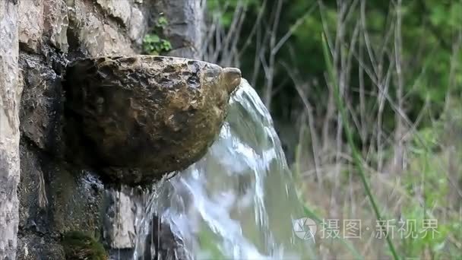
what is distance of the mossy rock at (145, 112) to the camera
195 cm
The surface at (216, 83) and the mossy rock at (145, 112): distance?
15 cm
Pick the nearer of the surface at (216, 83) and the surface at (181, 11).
The surface at (216, 83)
